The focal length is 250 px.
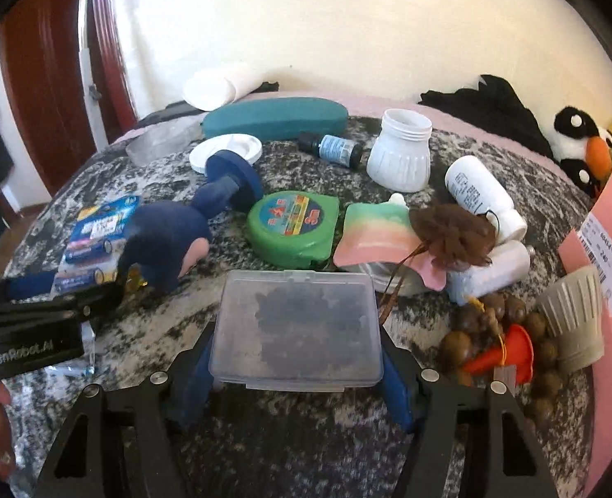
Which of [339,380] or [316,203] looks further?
[316,203]

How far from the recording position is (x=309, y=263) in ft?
0.469

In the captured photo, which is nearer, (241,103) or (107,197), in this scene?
(107,197)

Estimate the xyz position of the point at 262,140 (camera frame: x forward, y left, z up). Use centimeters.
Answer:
(25.2, 4.5, 11.6)

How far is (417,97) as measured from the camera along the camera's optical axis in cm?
46.2

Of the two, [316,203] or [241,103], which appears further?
[241,103]

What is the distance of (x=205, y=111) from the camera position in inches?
14.38

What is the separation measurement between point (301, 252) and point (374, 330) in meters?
0.064

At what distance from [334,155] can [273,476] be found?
23.4cm

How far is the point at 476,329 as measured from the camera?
10.8 centimetres

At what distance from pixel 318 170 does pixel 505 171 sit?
25.7 cm

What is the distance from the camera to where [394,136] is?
0.178 metres

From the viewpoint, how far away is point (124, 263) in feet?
0.358

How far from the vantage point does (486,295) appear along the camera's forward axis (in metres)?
0.122

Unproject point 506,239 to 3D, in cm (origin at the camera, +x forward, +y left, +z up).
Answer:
(13.8, -14.0, 0.8)

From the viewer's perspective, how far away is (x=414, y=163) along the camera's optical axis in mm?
185

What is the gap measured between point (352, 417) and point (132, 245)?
0.133 metres

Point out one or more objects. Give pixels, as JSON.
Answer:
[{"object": "clear plastic box", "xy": [298, 332]}, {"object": "ribbed cup", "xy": [576, 320]}]
